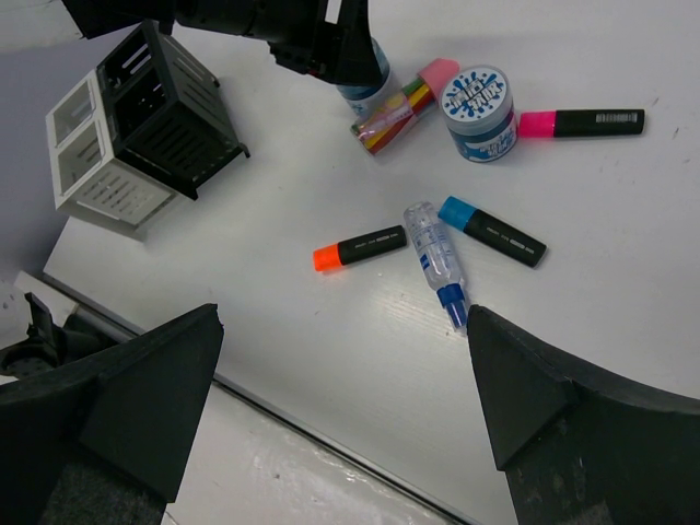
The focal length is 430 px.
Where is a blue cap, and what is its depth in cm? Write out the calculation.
Position in the image: (455, 212)
Endpoints: (442, 206), (468, 219)
Apparent size = sqrt((468 - 442)^2 + (219 - 206)^2) = 29 px
Actual size ≈ 2.9 cm
Distance = focal length * actual size / apparent size = 430 * 2.9 / 29 = 43.0 cm
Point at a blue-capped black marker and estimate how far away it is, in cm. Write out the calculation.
Position in the image: (482, 226)
Endpoints: (443, 206), (541, 258)
Apparent size = sqrt((541 - 443)^2 + (258 - 206)^2) = 111 px
Actual size ≈ 10.3 cm
Distance = focal length * actual size / apparent size = 430 * 10.3 / 111 = 39.9 cm
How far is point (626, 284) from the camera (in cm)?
35.1
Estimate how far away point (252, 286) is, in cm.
52.0
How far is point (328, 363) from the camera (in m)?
0.445
